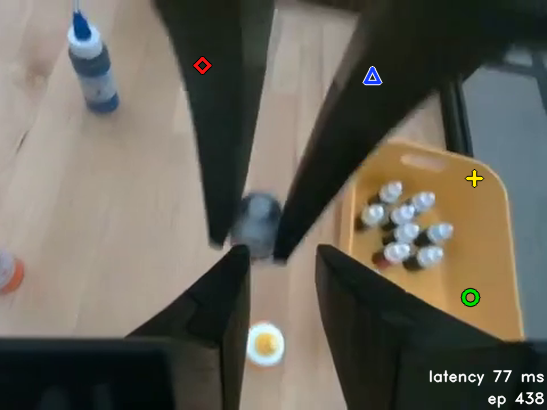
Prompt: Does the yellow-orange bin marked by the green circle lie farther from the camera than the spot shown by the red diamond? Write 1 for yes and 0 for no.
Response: 1

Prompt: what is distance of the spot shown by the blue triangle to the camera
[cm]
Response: 7.2 cm.

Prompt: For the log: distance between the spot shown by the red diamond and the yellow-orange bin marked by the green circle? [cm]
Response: 37.3 cm.

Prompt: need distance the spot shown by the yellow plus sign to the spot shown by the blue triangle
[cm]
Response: 35.4 cm.

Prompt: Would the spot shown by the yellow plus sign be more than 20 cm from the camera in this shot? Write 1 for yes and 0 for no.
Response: 1

